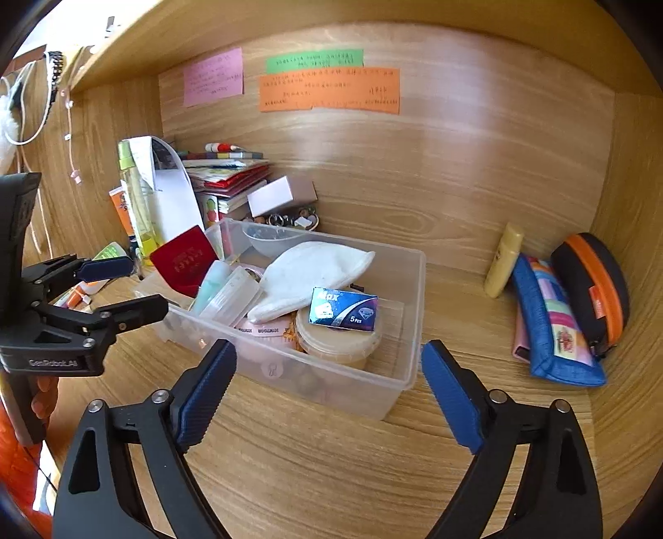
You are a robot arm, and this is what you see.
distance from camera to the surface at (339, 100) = 0.28 m
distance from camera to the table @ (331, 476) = 0.15 m
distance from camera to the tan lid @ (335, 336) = 0.18 m
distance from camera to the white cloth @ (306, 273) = 0.21 m
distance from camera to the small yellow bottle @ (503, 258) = 0.27 m
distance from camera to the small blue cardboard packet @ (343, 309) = 0.18 m
